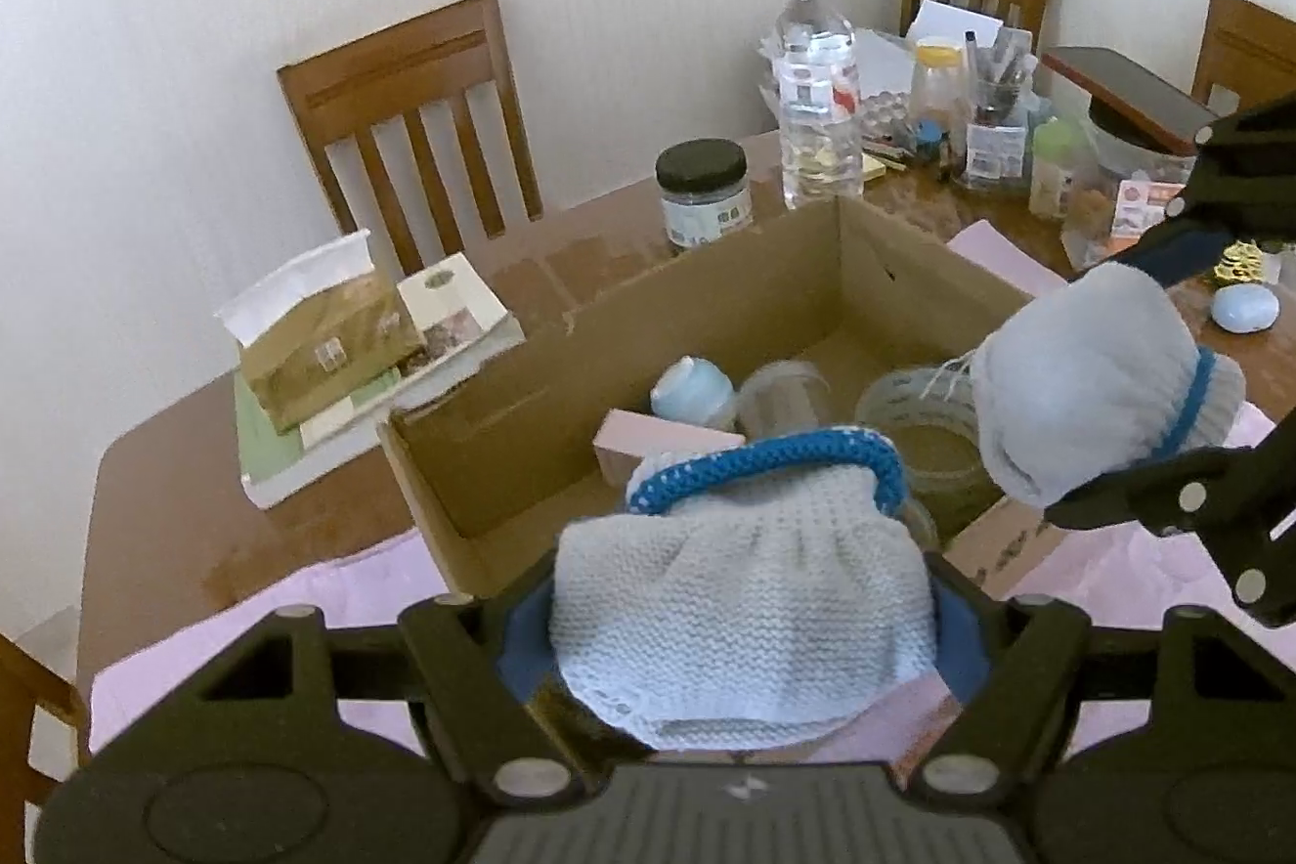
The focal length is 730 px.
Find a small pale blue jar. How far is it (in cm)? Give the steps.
Pixel: (691, 393)
Edges: (655, 386), (735, 396)
Apparent size = √((735 − 655)² + (396 − 386)²) = 81 px
Real size ≈ 4.5 cm
Distance = focal length × real size ÷ apparent size = 730 × 4.5 ÷ 81 = 40.6 cm
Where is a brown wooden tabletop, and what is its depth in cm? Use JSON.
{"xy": [169, 475], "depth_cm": 46.2}
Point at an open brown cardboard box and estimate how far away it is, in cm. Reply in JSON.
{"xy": [521, 438], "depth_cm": 38.2}
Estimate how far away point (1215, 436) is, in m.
0.164
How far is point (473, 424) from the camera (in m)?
0.359
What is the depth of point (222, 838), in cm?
4.0
